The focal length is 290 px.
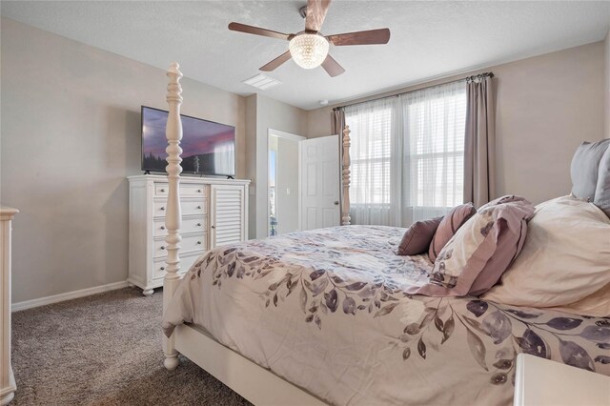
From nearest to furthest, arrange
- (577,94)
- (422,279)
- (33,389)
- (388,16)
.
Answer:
1. (422,279)
2. (33,389)
3. (388,16)
4. (577,94)

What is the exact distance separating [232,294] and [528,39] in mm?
3576

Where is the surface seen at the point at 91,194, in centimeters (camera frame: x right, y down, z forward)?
(-222, -8, 299)

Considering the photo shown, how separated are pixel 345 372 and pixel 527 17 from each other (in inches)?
126

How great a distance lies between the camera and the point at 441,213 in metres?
3.71

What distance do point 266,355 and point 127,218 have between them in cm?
282

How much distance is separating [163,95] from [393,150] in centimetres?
312

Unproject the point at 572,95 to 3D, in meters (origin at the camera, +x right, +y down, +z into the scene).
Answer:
(2.77, -1.11, 2.97)

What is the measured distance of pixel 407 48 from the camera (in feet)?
9.80

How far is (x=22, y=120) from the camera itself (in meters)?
2.59

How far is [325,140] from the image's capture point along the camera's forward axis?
4.62 meters

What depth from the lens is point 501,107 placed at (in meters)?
3.36

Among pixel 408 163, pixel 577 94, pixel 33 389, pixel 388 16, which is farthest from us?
pixel 408 163

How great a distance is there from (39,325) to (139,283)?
0.87 m

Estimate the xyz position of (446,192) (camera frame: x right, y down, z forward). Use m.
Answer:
(1.82, -0.14, 3.68)

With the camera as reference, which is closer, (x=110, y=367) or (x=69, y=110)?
(x=110, y=367)

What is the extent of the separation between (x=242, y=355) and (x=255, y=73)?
3323mm

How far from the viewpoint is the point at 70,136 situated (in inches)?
112

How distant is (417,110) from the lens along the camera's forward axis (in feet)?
12.9

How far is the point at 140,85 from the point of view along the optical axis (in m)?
3.33

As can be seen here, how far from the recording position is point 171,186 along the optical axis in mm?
1665

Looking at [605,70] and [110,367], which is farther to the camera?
[605,70]

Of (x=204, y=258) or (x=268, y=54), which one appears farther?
(x=268, y=54)
